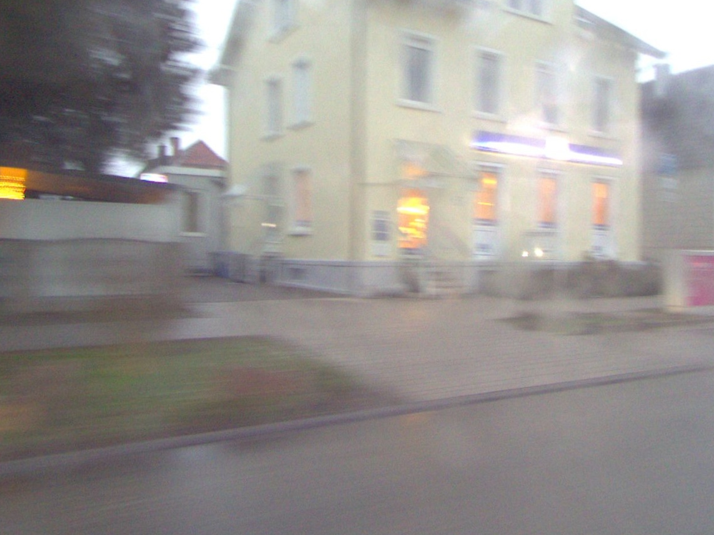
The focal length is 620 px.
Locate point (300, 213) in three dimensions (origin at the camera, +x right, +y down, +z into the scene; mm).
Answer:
(-1921, -1777, 20986)

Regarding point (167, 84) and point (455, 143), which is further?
point (455, 143)

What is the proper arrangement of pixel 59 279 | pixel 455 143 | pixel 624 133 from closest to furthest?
pixel 59 279
pixel 455 143
pixel 624 133

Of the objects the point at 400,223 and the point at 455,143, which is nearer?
the point at 400,223

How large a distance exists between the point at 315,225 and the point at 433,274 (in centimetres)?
427

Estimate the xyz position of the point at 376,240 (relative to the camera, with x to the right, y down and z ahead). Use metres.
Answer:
(0.54, -0.73, 17.13)

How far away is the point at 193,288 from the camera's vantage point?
268 inches

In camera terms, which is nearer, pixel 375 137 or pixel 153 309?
pixel 153 309

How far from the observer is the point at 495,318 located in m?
12.2

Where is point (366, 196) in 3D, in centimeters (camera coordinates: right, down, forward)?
(26, -190, 1699)

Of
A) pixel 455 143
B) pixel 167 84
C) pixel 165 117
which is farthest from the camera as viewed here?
pixel 455 143

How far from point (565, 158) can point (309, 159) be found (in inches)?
348

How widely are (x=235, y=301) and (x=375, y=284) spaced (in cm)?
406

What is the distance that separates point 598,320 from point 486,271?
25.9 ft

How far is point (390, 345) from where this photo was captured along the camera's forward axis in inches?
362

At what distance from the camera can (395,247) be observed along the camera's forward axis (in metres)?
17.5

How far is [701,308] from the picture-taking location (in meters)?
14.0

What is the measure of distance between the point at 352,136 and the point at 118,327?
11.6 metres

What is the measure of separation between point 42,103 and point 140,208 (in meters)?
2.93

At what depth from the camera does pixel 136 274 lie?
6.58m

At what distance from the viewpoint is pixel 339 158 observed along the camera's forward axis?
17.9 meters

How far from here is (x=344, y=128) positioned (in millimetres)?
17591

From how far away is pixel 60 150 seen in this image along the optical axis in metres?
16.7
